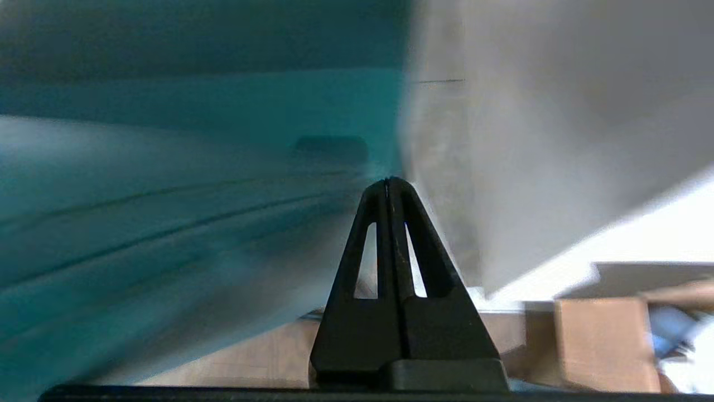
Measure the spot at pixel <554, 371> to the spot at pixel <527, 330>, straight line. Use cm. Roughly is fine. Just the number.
9

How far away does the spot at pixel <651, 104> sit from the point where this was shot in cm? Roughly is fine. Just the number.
19

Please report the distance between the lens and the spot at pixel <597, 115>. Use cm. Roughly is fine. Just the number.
24

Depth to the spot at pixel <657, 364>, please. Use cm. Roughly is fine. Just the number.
49

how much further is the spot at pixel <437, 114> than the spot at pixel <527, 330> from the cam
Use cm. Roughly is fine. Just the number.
21

